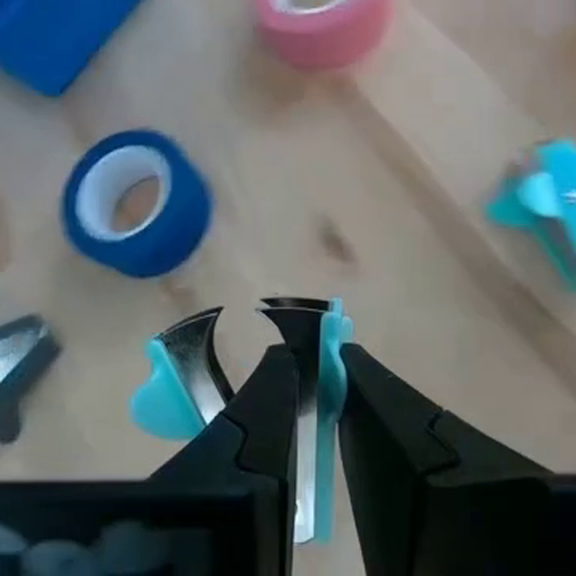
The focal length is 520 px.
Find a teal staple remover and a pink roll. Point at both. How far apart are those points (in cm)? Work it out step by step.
Teal staple remover: pixel (551, 200), depth ~ 16.6 cm
Pink roll: pixel (322, 37), depth ~ 22.1 cm
Difference across the image ~ 10.4 cm
Depth difference = 22.1 - 16.6 = 5.5 cm
Straight-line distance = sqrt(difference across the image**2 + depth difference**2) = sqrt(10.4**2 + 5.5**2) = 11.8 cm
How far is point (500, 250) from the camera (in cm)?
19.6
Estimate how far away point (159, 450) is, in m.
0.208
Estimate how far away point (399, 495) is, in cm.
6.7
